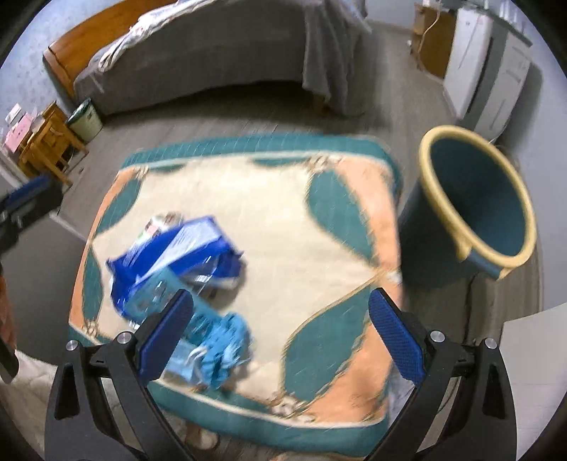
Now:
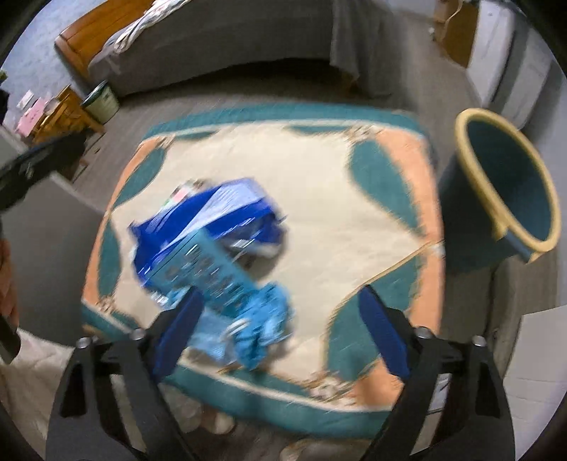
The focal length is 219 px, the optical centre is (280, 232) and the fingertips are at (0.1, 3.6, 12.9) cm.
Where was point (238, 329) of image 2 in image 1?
[201, 353]
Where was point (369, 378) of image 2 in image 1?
[326, 398]
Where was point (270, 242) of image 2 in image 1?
[230, 276]
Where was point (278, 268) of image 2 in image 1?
[238, 299]
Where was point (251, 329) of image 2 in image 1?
[213, 354]
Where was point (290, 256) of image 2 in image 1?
[249, 287]
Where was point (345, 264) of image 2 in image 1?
[299, 295]
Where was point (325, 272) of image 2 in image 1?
[280, 302]
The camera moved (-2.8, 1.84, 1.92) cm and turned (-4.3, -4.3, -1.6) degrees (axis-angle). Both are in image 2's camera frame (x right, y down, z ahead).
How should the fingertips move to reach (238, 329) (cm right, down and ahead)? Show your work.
Match in image 1: (201, 353)
Lens distortion: too large to triangulate
Estimated depth: about 16.5 cm
Right of the camera: about -3.5 cm
Down from the camera: about 8.0 cm
From the fingertips = (right, down, depth) - fingertips = (-3.5, 8.0, 16.5) - (0.1, 3.6, 12.9) = (-3.6, 4.4, 3.6) cm
Is that point where the fingertips would close? no
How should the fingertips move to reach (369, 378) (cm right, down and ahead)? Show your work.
Match in image 1: (326, 398)
Lens distortion: too large to triangulate
Estimated depth: about 15.1 cm
Right of the camera: about 7.9 cm
Down from the camera: about 13.1 cm
From the fingertips = (right, down, depth) - fingertips = (7.9, 13.1, 15.1) - (0.1, 3.6, 12.9) = (7.8, 9.5, 2.2) cm
Is that point where the fingertips would close? no
